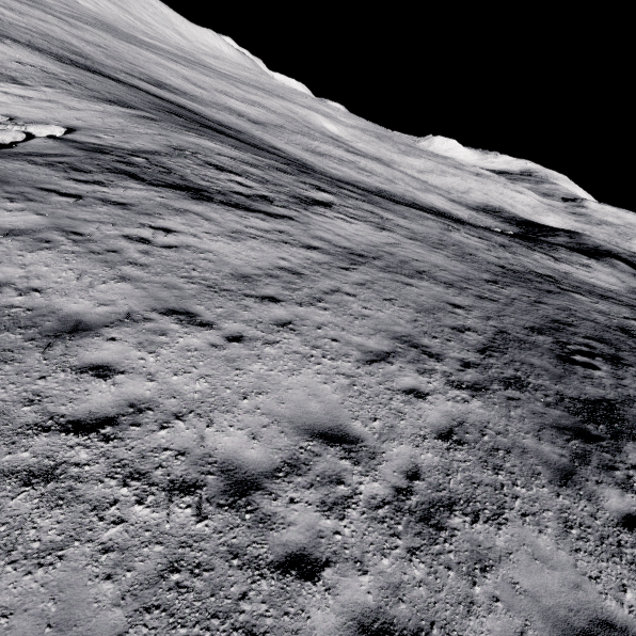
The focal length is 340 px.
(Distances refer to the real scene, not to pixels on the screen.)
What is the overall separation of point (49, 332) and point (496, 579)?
7754mm

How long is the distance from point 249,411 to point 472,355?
21.4ft

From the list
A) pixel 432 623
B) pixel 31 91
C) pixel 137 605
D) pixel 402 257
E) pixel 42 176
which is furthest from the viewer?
pixel 31 91

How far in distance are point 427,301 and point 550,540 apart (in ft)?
25.0

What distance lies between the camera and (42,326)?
5.97 metres

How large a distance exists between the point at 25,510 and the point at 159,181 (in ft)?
41.2

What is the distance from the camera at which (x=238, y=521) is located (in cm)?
427

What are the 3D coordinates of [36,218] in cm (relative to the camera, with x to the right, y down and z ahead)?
(-705, -251, 871)

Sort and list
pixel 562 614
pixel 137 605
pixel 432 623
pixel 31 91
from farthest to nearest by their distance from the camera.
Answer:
pixel 31 91, pixel 562 614, pixel 432 623, pixel 137 605

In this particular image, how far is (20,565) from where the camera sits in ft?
11.2

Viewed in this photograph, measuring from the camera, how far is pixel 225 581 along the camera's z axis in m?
3.74

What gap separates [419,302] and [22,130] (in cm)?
1778

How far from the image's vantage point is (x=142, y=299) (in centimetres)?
715

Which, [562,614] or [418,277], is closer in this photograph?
[562,614]

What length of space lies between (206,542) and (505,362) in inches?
341

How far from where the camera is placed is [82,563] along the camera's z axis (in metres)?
3.55

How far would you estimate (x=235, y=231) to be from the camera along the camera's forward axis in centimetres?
1154

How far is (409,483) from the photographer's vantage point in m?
5.38

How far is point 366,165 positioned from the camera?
78.0 meters

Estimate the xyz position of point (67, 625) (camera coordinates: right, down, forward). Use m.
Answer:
(-2.27, 2.80, 3.16)

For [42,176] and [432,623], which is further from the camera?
[42,176]

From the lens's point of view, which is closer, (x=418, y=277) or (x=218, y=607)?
(x=218, y=607)

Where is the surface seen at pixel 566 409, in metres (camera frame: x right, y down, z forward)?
(6.01, 2.20, 8.14)
